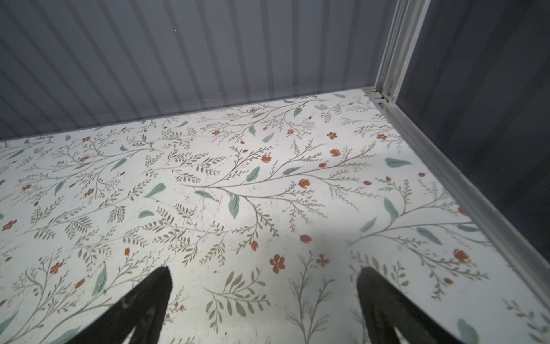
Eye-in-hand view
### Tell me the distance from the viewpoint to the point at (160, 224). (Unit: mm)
Estimated at 253 mm.

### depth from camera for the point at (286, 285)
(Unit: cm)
About 19 cm from the camera.

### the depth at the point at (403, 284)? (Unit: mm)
It's 175 mm away.

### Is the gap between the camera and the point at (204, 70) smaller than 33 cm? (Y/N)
N.

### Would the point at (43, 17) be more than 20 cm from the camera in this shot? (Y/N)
Y.

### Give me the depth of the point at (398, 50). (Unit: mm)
I'd say 381 mm.

